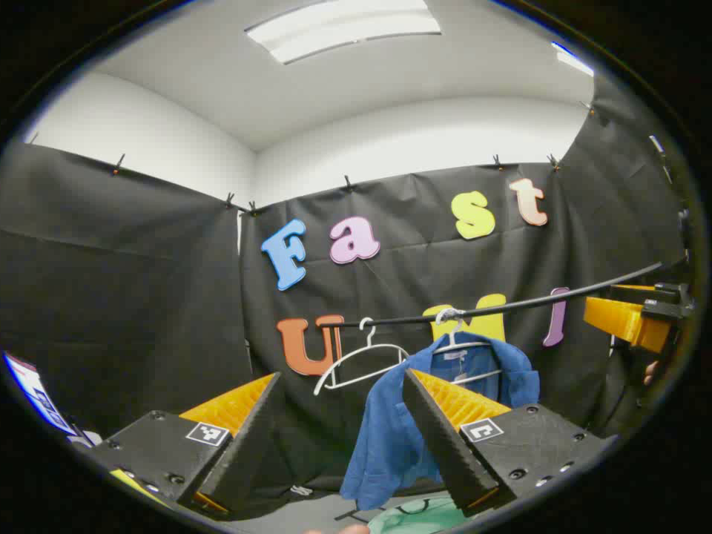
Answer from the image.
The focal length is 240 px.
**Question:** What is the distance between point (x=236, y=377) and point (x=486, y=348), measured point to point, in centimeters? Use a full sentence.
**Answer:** In the real scene, point (x=236, y=377) and point (x=486, y=348) are separated by 93.1 centimeters, point to point.

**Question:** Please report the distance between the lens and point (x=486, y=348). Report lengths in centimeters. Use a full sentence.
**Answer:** Point (x=486, y=348) is at a depth of 41.0 centimeters.

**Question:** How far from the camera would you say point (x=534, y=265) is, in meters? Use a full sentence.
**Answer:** Point (x=534, y=265) has a depth from the camera of 0.791 meters.

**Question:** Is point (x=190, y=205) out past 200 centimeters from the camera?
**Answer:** nope

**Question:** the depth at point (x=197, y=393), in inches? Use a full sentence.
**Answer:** The z-distance from the camera to point (x=197, y=393) is 24.4 inches.

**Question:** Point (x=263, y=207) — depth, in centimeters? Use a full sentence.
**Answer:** The camera is separated from point (x=263, y=207) by 119.7 centimeters.

